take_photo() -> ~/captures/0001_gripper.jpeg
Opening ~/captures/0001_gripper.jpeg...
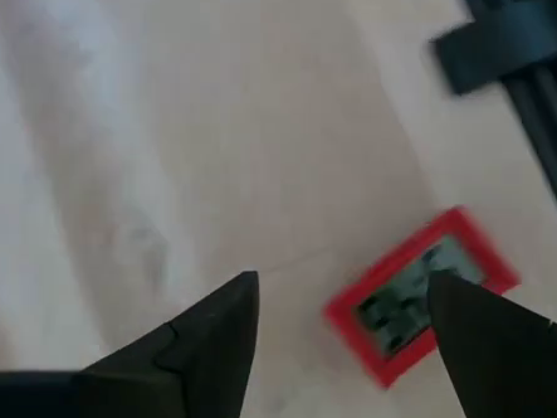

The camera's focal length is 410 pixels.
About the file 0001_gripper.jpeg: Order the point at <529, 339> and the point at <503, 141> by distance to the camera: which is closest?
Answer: point at <529, 339>
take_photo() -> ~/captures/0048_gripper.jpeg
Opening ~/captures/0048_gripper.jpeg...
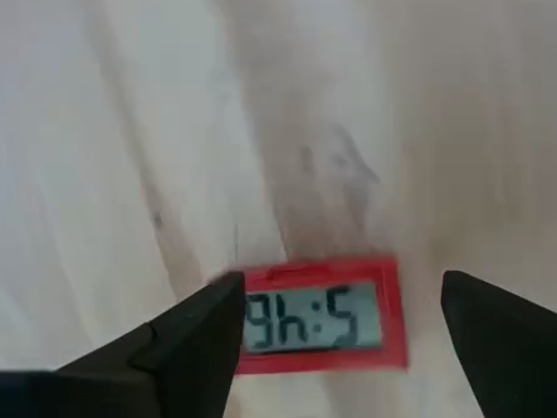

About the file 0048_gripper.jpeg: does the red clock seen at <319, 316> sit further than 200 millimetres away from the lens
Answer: no
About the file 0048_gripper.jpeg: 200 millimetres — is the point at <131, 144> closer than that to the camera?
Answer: yes
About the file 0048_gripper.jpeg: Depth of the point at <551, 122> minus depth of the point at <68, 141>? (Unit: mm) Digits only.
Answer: -49
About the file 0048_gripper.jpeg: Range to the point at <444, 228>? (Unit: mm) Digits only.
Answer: 123
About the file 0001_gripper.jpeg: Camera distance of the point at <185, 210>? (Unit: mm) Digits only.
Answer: 159
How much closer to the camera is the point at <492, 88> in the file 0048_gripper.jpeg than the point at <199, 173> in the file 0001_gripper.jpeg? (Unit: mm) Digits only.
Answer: 48
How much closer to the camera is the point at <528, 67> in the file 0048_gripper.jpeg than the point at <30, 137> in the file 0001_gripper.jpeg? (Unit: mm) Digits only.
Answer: 59
